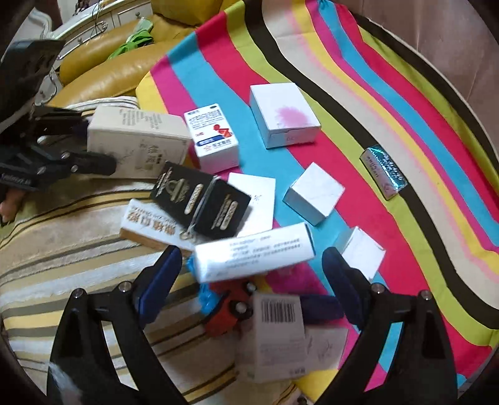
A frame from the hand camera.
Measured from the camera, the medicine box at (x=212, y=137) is 0.175 metres away.
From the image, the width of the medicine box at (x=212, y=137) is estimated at 0.039 metres.
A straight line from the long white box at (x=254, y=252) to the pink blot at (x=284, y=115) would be 0.159 metres long.
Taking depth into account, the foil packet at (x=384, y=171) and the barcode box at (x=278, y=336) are 0.213 metres apart.
